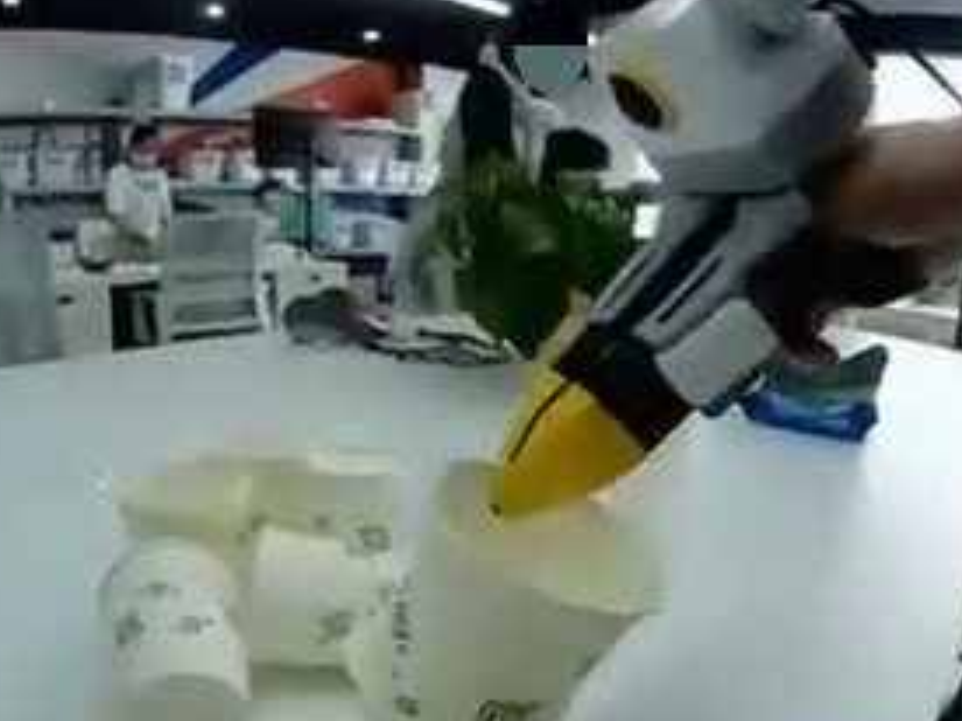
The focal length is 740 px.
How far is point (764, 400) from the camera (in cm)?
80.9
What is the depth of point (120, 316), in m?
3.083
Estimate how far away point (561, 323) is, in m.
0.905
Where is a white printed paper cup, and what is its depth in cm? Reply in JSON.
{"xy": [512, 610], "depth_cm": 18.5}
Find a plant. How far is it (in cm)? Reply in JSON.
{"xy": [526, 243], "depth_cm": 83.7}
